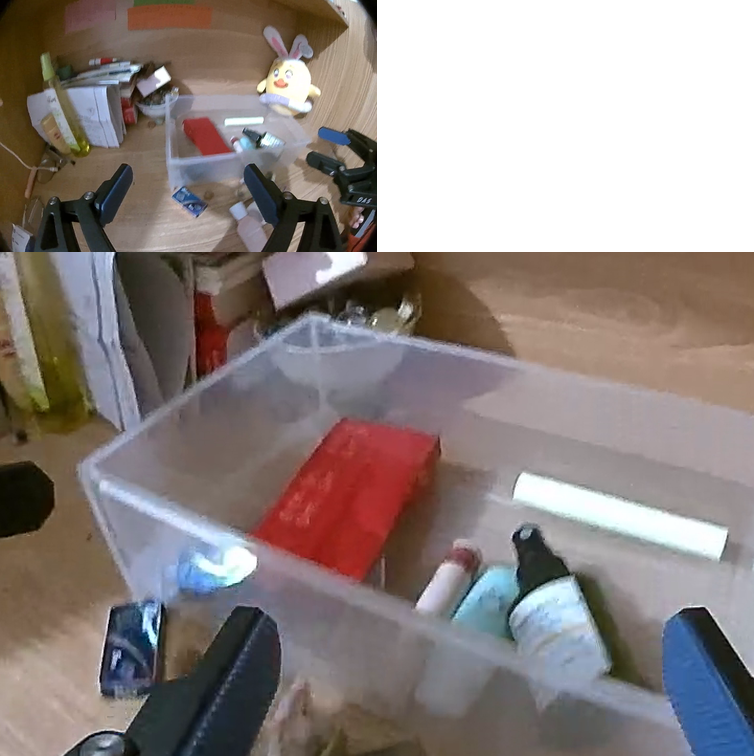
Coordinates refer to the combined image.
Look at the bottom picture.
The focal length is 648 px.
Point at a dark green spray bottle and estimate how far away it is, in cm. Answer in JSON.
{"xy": [558, 605], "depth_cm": 22.5}
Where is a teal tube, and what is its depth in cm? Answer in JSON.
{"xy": [489, 594], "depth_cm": 26.2}
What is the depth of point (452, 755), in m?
0.22
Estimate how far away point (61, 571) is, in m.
0.29
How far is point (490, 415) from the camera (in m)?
0.33
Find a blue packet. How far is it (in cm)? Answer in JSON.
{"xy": [134, 647], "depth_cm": 24.4}
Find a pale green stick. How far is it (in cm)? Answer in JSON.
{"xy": [620, 531], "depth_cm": 30.6}
